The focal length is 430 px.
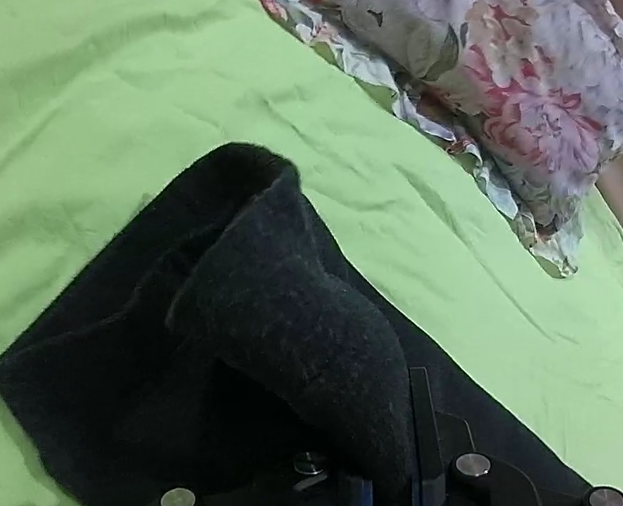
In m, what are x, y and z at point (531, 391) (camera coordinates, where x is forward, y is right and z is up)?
(0.321, 0.185, -0.120)

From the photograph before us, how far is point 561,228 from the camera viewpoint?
1.426 ft

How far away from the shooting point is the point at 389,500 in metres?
0.081

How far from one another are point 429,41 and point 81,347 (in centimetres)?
31.6

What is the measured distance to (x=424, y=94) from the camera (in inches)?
13.61

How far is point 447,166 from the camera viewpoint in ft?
1.120

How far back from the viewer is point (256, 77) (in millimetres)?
243

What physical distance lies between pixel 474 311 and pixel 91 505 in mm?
280

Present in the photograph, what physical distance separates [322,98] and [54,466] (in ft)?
0.829

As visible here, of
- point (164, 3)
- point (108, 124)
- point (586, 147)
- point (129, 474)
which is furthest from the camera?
point (586, 147)

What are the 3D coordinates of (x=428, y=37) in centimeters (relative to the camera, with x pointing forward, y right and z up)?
(30.6, 8.6, 17.3)

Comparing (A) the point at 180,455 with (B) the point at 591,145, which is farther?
(B) the point at 591,145

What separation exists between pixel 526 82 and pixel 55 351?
0.378m

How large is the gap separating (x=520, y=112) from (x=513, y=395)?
24.1 centimetres

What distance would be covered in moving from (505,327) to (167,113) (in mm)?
297

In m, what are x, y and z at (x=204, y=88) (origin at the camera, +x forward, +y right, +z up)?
(0.216, -0.060, 0.087)

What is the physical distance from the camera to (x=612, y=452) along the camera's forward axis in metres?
0.362

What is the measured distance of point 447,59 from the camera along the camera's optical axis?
0.313m

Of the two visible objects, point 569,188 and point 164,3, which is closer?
point 164,3

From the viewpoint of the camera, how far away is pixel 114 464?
0.125 m

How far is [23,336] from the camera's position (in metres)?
0.125

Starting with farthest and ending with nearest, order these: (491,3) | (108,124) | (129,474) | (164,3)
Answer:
1. (491,3)
2. (164,3)
3. (108,124)
4. (129,474)

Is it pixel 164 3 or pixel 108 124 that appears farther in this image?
pixel 164 3
